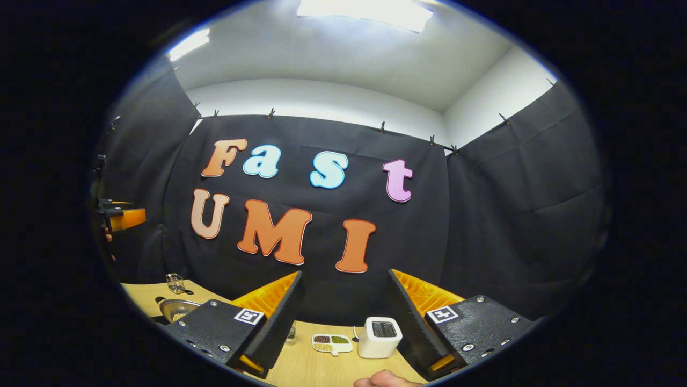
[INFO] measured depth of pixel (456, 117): 60 inches.
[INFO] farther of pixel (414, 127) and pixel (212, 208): Pixel (414, 127).
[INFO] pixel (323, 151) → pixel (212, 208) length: 28 inches.
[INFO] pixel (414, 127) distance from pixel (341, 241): 69 inches.
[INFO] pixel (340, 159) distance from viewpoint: 36 inches.
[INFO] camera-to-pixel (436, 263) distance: 31 inches.
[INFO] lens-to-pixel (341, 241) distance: 32 inches.
